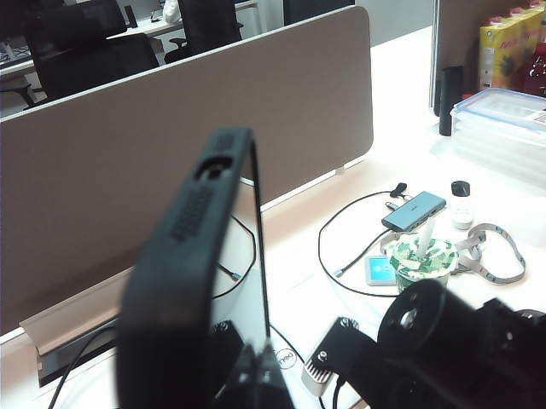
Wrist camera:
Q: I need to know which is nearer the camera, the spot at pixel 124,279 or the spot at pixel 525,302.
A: the spot at pixel 525,302
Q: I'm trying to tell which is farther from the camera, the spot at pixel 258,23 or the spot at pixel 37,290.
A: the spot at pixel 258,23
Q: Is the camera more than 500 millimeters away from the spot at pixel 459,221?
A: yes
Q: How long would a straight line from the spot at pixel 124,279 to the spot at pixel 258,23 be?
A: 3759 millimeters
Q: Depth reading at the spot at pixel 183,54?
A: 3387 millimeters
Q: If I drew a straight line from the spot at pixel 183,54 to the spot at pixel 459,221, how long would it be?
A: 3231 millimeters
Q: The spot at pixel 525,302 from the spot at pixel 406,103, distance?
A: 779 millimeters
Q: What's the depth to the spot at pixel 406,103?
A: 1191 millimeters
